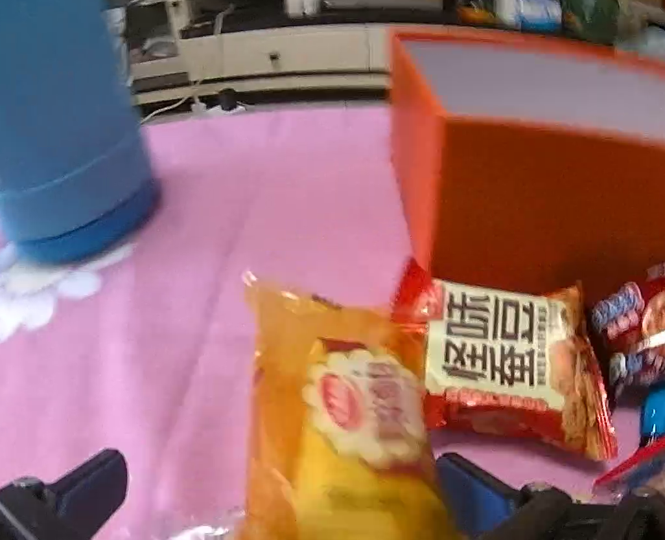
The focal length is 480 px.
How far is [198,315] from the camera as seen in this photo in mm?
248

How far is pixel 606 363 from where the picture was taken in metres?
0.190

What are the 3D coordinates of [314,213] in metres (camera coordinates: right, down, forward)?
(-0.011, -0.037, 0.314)

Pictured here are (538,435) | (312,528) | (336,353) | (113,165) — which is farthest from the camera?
(113,165)

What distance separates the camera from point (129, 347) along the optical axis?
23.2 centimetres

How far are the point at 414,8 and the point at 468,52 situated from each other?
4.072 feet

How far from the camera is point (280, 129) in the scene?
417mm

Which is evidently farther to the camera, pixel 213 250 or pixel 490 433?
pixel 213 250

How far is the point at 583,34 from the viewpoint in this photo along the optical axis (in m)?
1.246

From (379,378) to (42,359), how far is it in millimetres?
194

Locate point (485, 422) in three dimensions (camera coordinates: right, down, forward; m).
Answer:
(0.062, 0.058, 0.178)

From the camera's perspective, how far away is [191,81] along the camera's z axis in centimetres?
144.3

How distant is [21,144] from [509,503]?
0.300 metres

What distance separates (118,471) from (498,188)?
181mm

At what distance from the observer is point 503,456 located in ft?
0.590

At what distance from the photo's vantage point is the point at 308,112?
0.443 metres

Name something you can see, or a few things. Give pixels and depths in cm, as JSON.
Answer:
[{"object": "pink tablecloth", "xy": [110, 362], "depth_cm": 22.4}, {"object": "translucent orange-yellow snack packet", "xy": [347, 427], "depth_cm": 12.7}]

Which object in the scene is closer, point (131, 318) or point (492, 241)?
point (492, 241)
